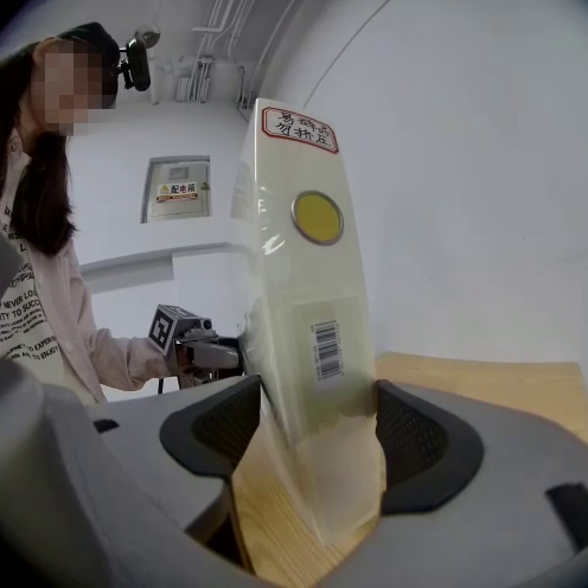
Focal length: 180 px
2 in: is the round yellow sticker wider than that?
no
